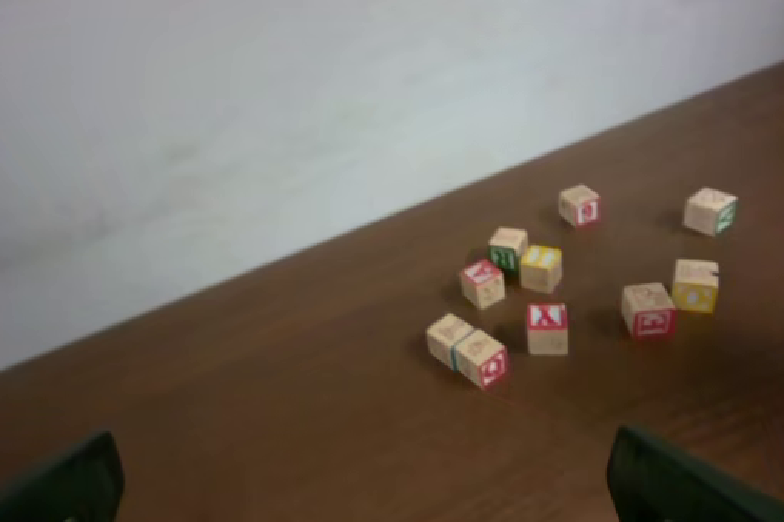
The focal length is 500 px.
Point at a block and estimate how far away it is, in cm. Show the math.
Pixel: (710, 207)
Endpoints: (685, 205), (733, 218)
Apparent size = √((733 − 685)² + (218 − 205)²) = 50 px
Actual size ≈ 4.5 cm
Distance from the camera = focal length × actual size / apparent size = 500 × 4.5 / 50 = 45.0 cm
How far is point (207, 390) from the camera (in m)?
0.490
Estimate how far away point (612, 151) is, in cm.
64.4
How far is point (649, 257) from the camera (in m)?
0.477
